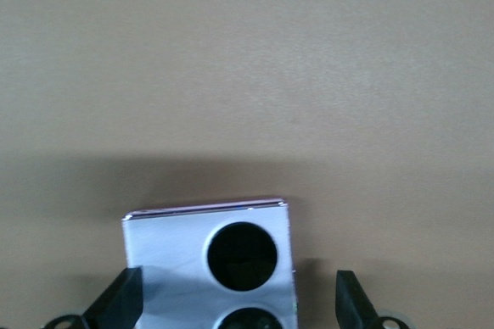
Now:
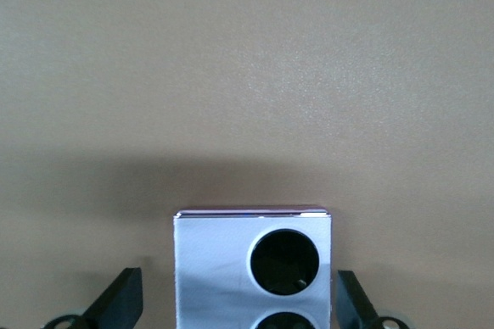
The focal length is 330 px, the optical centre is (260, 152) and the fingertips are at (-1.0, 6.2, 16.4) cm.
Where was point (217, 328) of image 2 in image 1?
out of view
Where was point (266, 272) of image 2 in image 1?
[225, 268]
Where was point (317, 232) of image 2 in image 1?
[273, 223]
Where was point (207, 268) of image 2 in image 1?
[163, 269]
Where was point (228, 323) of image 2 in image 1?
[190, 324]
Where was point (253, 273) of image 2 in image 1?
[211, 270]
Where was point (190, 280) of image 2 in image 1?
[146, 282]
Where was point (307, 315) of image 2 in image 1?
[271, 309]
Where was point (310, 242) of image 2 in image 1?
[267, 234]
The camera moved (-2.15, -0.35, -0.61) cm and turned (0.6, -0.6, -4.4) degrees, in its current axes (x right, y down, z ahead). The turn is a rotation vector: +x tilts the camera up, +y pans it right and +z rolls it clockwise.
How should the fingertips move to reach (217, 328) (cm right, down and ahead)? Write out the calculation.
In image 1: out of view, so can't triangulate
Depth ~ 15.5 cm
Right of the camera = (x - centre x) * depth / focal length = (217 - 260) * 15.5 / 330 = -2.0 cm
Down from the camera = (y - centre y) * depth / focal length = (328 - 152) * 15.5 / 330 = 8.3 cm
Offset = (right, down, depth) - fingertips = (-2.0, 8.3, 15.5) - (-1.0, 6.2, 16.4) = (-1.0, 2.1, -0.9) cm
Between the fingers? no
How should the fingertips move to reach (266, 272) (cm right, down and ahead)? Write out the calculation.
In image 1: (225, 268)
Lens distortion: small
With the camera's turn undone = (225, 268) rotated by (-0.6, 0.6, 4.4) degrees = (219, 269)
Shift in x = 219 - 266 = -47 px
Pixels from centre = 219 - 260 = -41 px
Depth = (focal length * move right - pixels from centre * move ahead) / shift = (330 * (-2.15) - (-41) * (-0.61)) / (-47) = (-709.5 - 25.01) / (-47) = -734.51 / (-47) = 15.6 cm
Right of the camera = (x - centre x) * depth / focal length = (266 - 260) * 15.6 / 330 = 0.3 cm
Down from the camera = (y - centre y) * depth / focal length = (272 - 152) * 15.6 / 330 = 5.7 cm
Offset = (right, down, depth) - fingertips = (0.3, 5.7, 15.6) - (-1.0, 6.2, 16.4) = (1.3, -0.5, -0.8) cm
Between the fingers? yes
